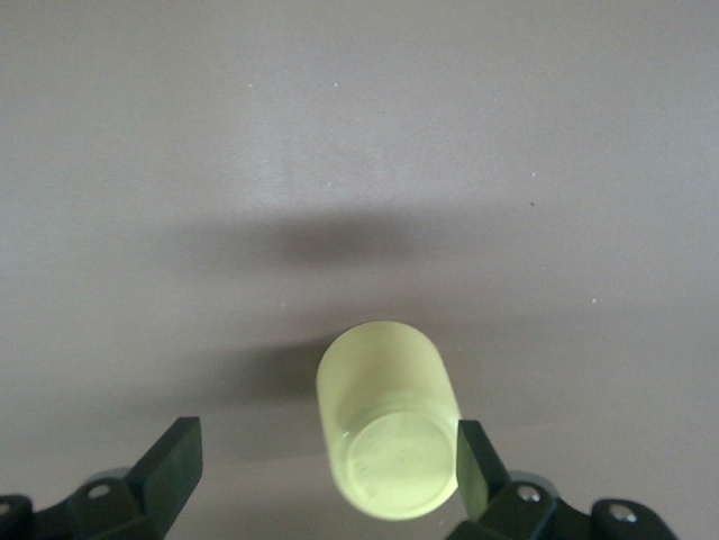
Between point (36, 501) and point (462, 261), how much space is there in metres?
0.29

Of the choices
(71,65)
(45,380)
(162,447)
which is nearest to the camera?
(162,447)

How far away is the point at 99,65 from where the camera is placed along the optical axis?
227 mm

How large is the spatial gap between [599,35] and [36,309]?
348mm

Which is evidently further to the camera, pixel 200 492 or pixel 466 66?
pixel 200 492

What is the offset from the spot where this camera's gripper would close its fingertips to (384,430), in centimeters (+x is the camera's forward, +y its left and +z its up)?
(0.6, -2.0, -0.2)

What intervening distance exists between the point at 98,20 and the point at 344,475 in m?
0.25

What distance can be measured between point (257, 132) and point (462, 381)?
0.604 ft

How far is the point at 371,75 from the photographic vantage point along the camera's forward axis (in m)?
0.23

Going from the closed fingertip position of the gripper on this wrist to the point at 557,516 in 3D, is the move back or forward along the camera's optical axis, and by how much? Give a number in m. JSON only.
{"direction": "back", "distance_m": 0.064}

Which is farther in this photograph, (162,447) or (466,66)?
(466,66)

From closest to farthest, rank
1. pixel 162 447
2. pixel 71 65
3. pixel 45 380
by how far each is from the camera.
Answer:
pixel 162 447
pixel 71 65
pixel 45 380

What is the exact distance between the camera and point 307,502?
0.864 feet

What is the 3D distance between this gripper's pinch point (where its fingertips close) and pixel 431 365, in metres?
0.07

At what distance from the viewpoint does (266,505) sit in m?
0.26

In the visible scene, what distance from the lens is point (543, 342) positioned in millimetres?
258

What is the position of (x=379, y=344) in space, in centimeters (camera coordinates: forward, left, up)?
(22.1, -0.9, -3.7)

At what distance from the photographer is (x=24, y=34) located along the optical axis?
0.22m

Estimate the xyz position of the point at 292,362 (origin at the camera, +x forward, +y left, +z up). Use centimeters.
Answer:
(25.2, 4.0, -5.3)

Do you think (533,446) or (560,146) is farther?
(533,446)

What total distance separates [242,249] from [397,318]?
96 mm

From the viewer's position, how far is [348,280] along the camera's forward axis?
0.25m

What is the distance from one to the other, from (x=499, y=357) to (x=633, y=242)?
103 millimetres

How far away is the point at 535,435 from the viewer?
0.27 meters

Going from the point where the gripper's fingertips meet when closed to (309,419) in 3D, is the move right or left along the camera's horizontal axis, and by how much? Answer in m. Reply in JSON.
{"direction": "left", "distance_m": 0.020}

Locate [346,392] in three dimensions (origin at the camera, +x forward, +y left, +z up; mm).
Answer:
(194, 7, -54)

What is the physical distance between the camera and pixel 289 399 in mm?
255
